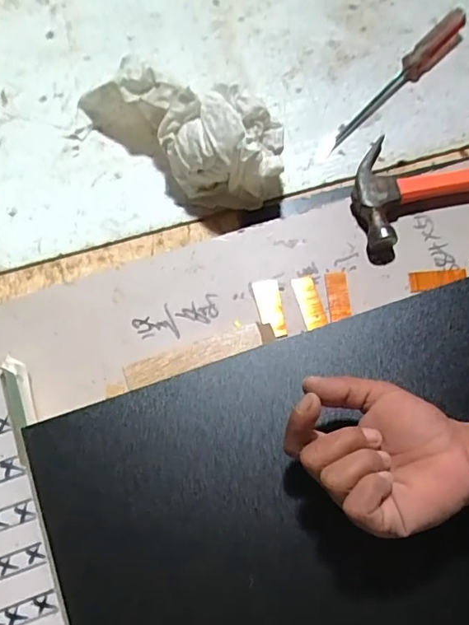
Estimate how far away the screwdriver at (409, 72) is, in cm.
51.1
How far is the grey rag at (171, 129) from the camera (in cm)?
43.6
